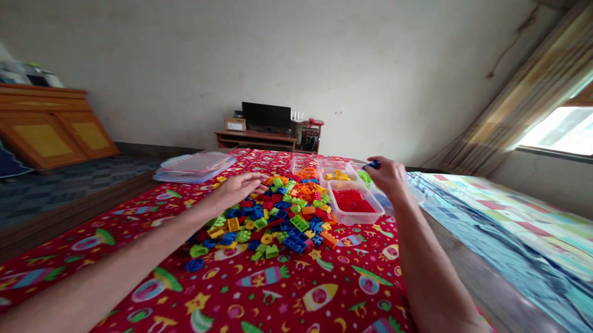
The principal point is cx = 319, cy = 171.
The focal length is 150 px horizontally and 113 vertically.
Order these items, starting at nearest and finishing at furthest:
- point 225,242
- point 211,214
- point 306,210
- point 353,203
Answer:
point 211,214, point 225,242, point 306,210, point 353,203

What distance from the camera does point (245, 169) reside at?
1.910ft

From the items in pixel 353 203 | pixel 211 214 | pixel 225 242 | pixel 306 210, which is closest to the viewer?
pixel 211 214

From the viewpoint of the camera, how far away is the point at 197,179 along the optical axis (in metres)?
0.45

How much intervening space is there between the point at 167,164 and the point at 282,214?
1.465 ft

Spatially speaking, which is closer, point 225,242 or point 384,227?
point 225,242

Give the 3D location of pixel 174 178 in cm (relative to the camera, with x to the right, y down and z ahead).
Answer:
(-43.0, 2.8, 43.3)

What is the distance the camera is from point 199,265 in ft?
0.77

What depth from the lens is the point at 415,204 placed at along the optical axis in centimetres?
25.0

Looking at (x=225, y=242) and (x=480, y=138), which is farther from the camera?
(x=480, y=138)

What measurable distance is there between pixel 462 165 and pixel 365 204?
275.0 centimetres

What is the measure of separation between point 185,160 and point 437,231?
821 mm

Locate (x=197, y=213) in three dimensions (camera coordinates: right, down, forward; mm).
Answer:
(-171, 80, 206)

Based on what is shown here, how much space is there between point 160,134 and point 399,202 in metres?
2.81

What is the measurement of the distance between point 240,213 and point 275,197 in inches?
3.41

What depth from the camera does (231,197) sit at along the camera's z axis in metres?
0.24

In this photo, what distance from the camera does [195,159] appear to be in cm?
51.3

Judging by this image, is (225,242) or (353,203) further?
(353,203)

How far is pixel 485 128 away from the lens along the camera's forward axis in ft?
5.83

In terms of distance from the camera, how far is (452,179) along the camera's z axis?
5.182ft

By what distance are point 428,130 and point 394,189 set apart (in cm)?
237.6

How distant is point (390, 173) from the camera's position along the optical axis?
0.904 ft

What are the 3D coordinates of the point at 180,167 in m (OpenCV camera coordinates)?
(-0.430, -0.013, 0.454)
